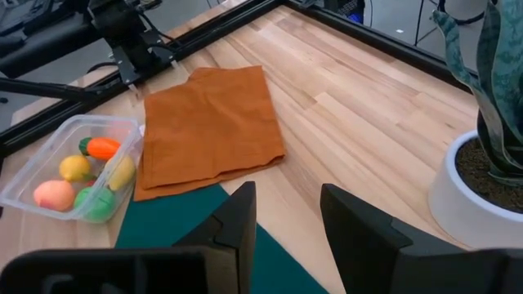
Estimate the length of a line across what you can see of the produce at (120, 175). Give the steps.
True size ~ 5.2 cm
Endpoints: (111, 189), (132, 160)
Size in pixels = sqrt((132 - 111)**2 + (189 - 160)**2) = 36 px
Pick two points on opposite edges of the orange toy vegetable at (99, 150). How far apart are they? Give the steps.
True size ~ 3.7 cm
Endpoints: (99, 137), (99, 158)
Size in pixels = 158 - 137 = 21 px
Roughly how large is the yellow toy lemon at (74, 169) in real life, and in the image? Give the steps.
True size ~ 4.3 cm
Endpoints: (74, 155), (74, 181)
Size in pixels = 181 - 155 = 26 px
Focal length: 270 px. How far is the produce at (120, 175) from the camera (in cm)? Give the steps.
Distance = focal length * true size / size in pixels = 270 * 5.2 / 36 = 39.0 cm
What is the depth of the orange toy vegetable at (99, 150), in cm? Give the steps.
Distance = focal length * true size / size in pixels = 270 * 3.7 / 21 = 47.6 cm
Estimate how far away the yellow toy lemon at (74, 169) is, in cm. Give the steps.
Distance = focal length * true size / size in pixels = 270 * 4.3 / 26 = 44.7 cm
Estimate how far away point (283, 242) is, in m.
0.307
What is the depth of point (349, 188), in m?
0.328
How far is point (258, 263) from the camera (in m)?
0.296
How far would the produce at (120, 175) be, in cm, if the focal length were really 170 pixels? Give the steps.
Distance = focal length * true size / size in pixels = 170 * 5.2 / 36 = 24.6 cm
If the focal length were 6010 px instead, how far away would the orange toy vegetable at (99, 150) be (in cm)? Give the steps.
Distance = focal length * true size / size in pixels = 6010 * 3.7 / 21 = 1058.9 cm
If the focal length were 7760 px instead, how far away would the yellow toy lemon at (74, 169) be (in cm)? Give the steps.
Distance = focal length * true size / size in pixels = 7760 * 4.3 / 26 = 1283.4 cm
